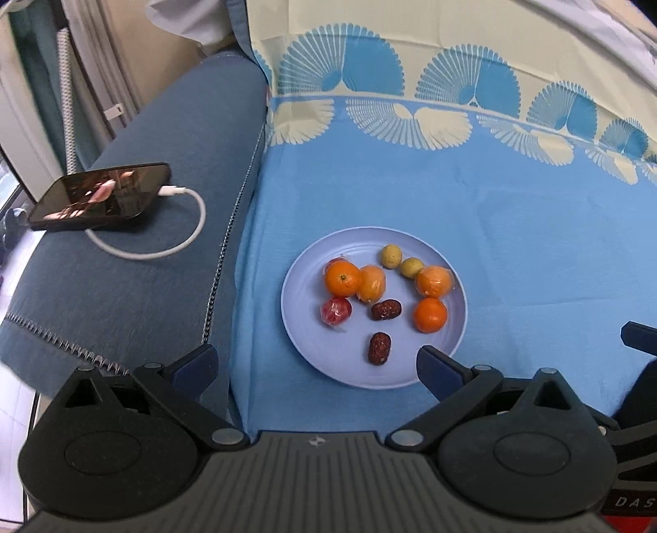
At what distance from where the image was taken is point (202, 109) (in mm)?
370

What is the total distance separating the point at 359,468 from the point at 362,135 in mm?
593

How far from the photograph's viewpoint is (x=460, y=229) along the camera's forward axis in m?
0.41

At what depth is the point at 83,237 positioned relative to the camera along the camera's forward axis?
20.5cm

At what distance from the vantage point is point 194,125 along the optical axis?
0.34 metres

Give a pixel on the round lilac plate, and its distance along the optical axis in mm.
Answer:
(335,349), 308 mm

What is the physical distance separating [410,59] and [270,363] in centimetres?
63.5

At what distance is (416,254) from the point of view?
1.192 ft

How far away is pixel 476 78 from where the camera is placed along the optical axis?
20.43 inches

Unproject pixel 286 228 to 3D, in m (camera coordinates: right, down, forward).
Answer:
(-0.045, -0.061, 0.411)

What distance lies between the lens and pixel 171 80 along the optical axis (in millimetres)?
731

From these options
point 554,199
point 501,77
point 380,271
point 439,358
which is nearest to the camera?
point 439,358

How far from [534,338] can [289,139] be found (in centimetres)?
53.1

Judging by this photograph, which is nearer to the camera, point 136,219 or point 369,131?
point 136,219

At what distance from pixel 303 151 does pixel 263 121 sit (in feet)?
0.36

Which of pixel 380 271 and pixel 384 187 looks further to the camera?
pixel 384 187

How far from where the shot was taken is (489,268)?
1.189 ft

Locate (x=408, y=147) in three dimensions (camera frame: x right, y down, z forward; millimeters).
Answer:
(168, -237, 523)
